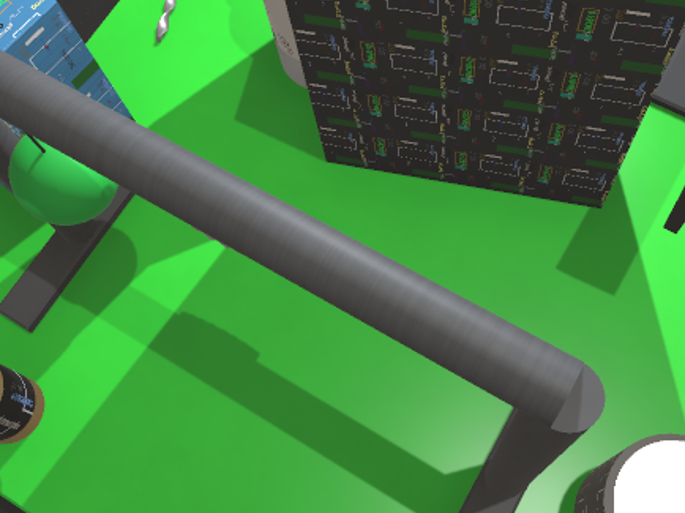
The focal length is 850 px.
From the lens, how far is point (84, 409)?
0.596 metres

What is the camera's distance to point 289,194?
25.08 inches

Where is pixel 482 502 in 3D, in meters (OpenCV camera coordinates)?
(0.087, 0.153, 0.538)

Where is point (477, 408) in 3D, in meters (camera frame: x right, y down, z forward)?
(0.090, 0.100, 0.570)

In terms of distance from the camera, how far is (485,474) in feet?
1.753

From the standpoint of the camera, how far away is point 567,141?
529mm

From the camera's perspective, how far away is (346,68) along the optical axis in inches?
20.06

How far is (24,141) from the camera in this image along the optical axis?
0.445m

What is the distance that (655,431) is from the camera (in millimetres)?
554

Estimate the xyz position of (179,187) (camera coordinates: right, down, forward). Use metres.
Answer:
(-0.061, -0.026, 0.318)

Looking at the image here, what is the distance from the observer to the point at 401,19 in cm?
44.9

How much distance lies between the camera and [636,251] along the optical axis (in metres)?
0.596
